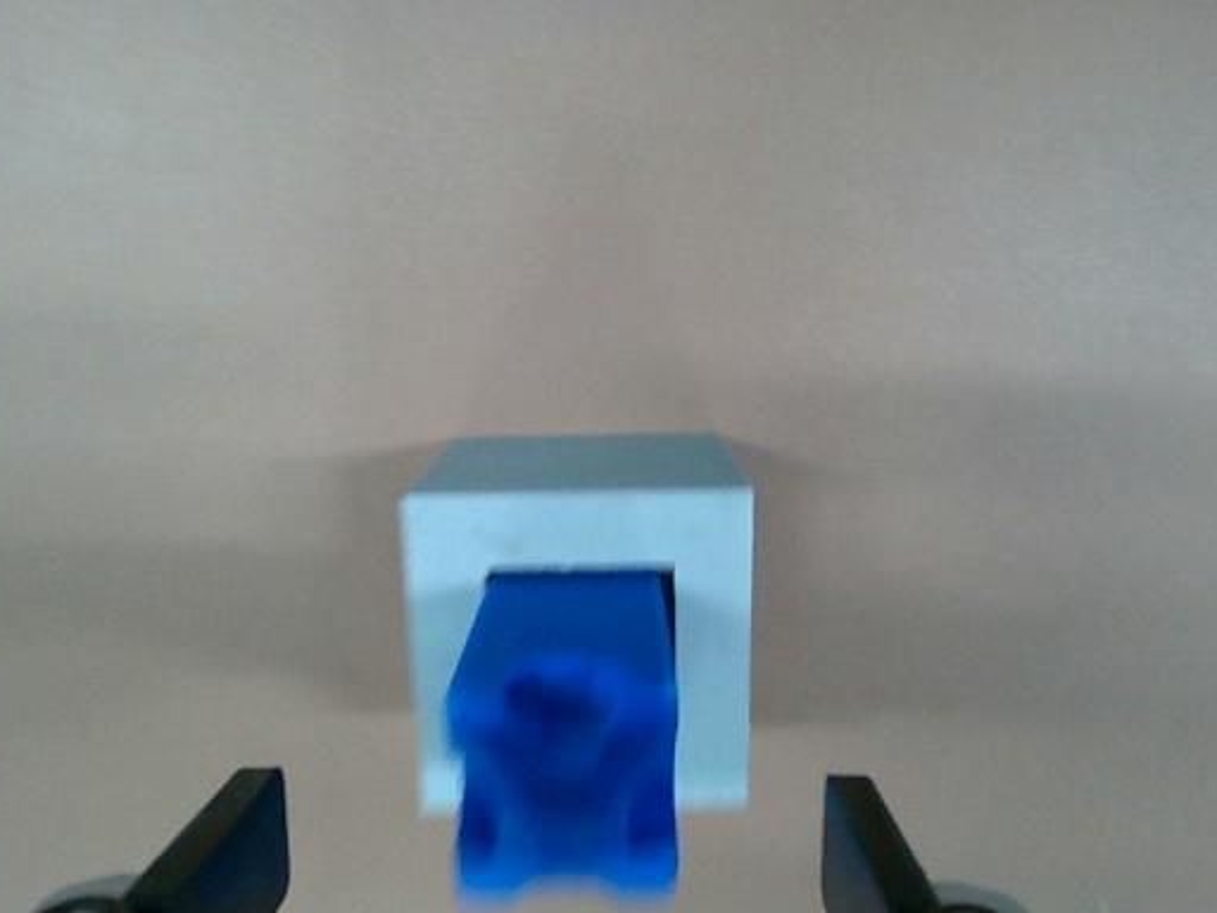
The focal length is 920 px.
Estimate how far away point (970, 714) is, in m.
0.335
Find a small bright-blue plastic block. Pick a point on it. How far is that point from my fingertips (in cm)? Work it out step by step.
Where the fingertips would meet: at (571, 772), depth ≈ 15.5 cm
Small bright-blue plastic block: at (562, 693), depth ≈ 18.6 cm
Forward = object depth - fingertip depth = 18.6 - 15.5 = 3.1 cm
Right of the fingertips ≈ -0.4 cm
Down from the fingertips ≈ -0.6 cm
Total distance = √(forward² + right² + down²) = √(3.1² + (-0.4)² + (-0.6)²) = 3.2 cm
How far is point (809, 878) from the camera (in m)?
0.347
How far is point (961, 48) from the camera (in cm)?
28.9
